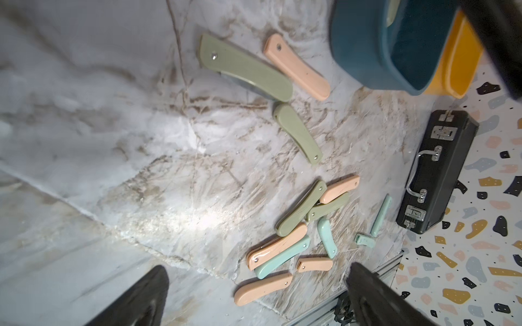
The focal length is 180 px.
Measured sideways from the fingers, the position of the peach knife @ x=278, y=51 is 20 millimeters right.
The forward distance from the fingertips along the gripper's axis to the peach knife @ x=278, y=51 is 139 millimeters.
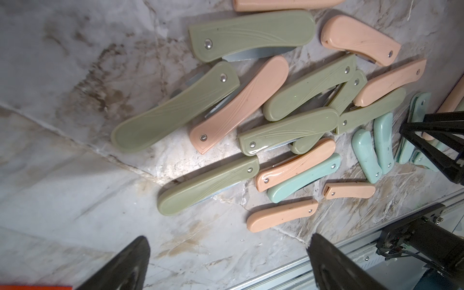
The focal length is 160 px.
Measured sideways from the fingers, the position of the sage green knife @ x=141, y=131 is 62 millimeters left.
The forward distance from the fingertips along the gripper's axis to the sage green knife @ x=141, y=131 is 45 millimeters.
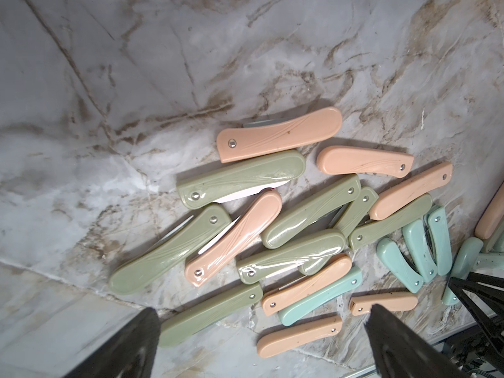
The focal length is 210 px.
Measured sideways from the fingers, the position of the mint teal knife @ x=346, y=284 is 86 millimeters right.
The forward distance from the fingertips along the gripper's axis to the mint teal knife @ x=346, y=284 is 96 millimeters.
